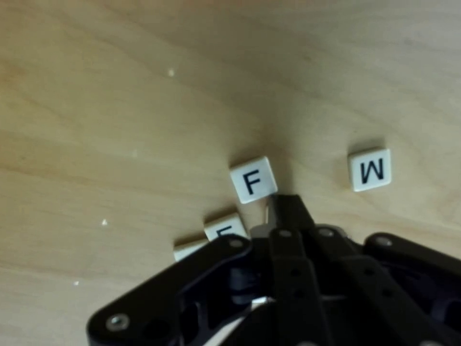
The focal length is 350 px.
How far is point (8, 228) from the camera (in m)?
0.170
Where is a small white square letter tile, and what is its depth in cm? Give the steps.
Position in the image: (224, 226)
Edges: (207, 237), (242, 224)
Size in pixels = √((242 - 207)² + (237 - 224)²) = 37 px
Real size ≈ 1.9 cm
Distance = focal length × real size / size in pixels = 350 × 1.9 / 37 = 18.0 cm
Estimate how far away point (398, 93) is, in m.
0.160
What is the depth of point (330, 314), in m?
0.089
